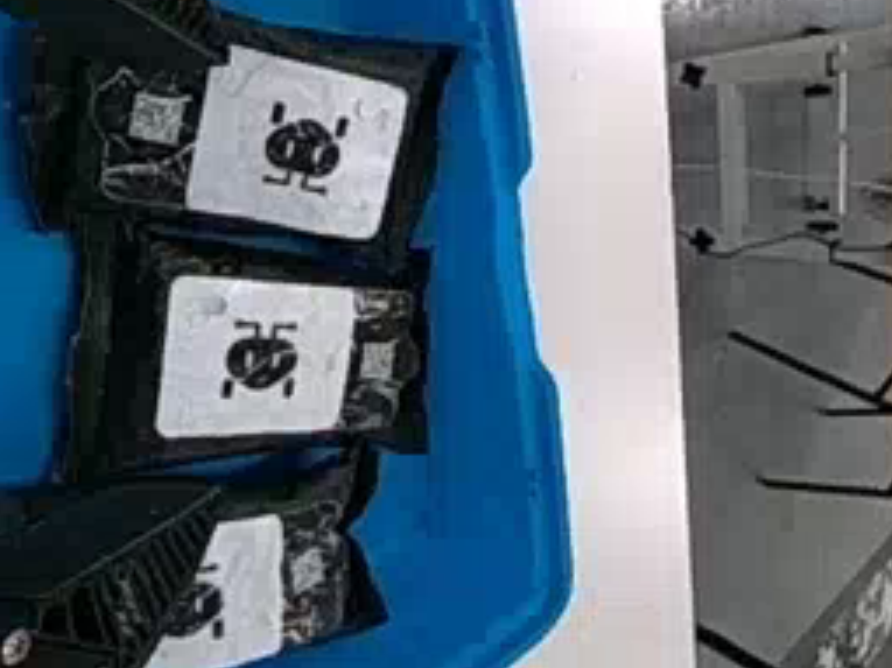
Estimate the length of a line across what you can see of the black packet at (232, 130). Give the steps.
Real span ≈ 12.8 cm
Edge pixels: (31, 109), (434, 151)
Span in pixels = √((434 − 31)² + (151 − 109)²) = 405 px
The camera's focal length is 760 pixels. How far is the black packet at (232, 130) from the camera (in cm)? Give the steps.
Distance = focal length × real span / span in pixels = 760 × 12.8 / 405 = 24.0 cm
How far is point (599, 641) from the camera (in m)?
0.495
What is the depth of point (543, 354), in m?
0.415
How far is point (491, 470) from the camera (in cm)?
33.2
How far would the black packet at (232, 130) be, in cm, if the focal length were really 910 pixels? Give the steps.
Distance = focal length × real span / span in pixels = 910 × 12.8 / 405 = 28.8 cm
